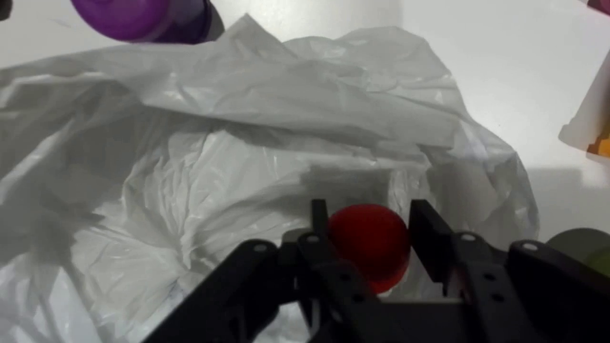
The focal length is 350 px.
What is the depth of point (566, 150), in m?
0.204
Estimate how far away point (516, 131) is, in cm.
20.4
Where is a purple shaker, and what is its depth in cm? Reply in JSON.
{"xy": [130, 20], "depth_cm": 14.8}
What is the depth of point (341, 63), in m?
0.189
